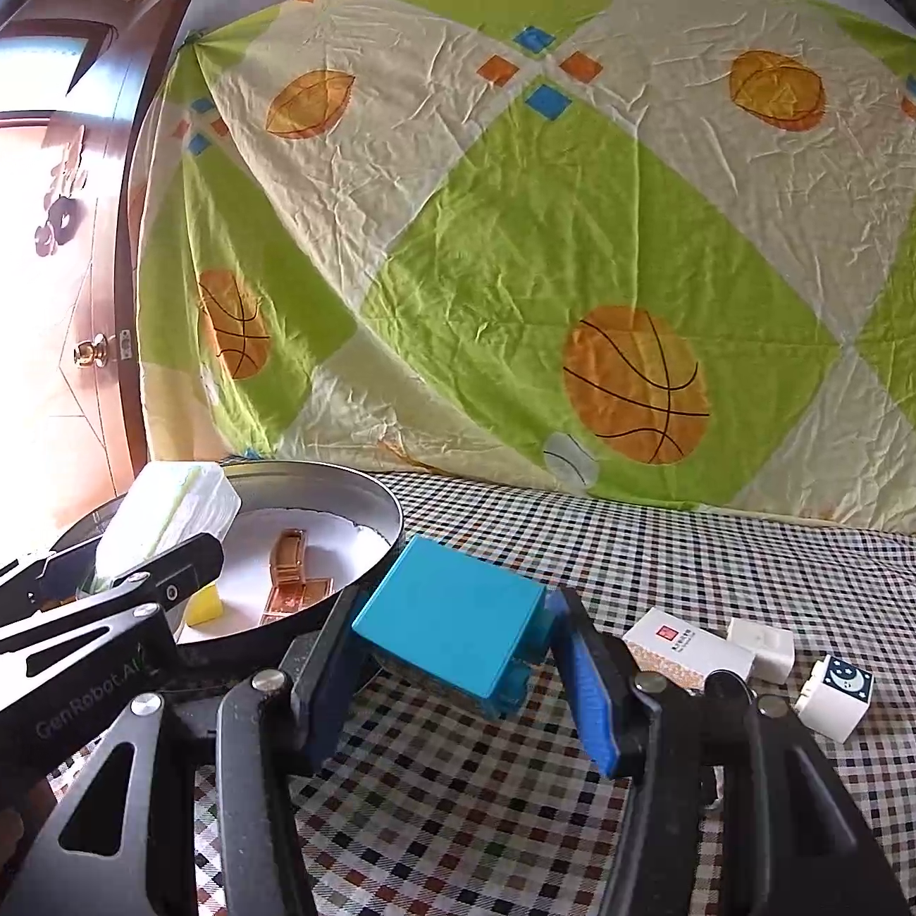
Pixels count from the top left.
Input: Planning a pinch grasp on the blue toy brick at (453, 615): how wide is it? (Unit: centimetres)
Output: It's about 4.2 cm across.
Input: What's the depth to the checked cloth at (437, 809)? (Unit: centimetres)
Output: Estimated at 14.4 cm.
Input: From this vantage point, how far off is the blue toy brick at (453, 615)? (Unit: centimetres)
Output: I'd say 9.6 cm.
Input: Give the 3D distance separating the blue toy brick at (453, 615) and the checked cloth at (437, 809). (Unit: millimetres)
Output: It comes to 117 mm.
